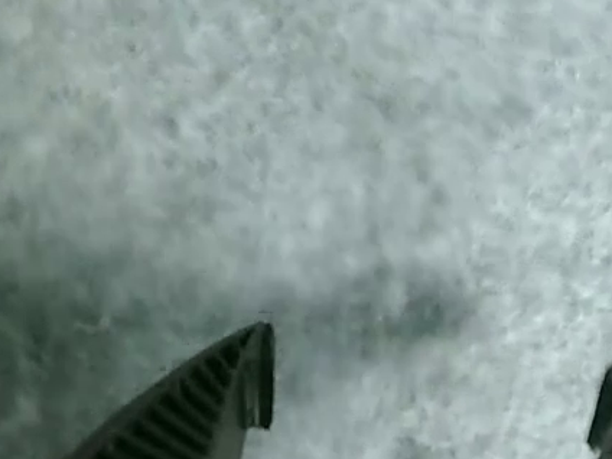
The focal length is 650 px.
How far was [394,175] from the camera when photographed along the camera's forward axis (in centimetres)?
14.5

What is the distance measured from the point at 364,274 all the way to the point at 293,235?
0.017 metres

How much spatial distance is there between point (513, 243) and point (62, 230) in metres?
0.097

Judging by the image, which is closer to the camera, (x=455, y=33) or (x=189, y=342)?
(x=189, y=342)

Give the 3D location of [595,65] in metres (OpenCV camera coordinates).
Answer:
(0.071, -0.040, 0.158)

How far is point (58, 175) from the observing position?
13.4 cm

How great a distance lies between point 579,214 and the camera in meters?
0.150

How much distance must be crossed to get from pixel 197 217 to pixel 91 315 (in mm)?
28

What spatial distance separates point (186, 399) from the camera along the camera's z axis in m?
0.101

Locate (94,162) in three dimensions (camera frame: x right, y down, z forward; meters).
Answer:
(-0.044, -0.014, 0.135)

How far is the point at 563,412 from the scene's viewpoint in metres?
0.141

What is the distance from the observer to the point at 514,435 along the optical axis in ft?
0.454

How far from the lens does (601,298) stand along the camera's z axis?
0.481ft

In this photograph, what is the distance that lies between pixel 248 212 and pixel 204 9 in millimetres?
47

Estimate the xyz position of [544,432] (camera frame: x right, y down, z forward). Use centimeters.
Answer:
(5.1, 4.3, 13.9)

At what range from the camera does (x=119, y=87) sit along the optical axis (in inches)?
5.46

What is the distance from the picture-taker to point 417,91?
0.150 meters

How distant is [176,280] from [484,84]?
0.275ft

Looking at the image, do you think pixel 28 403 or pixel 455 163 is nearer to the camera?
pixel 28 403
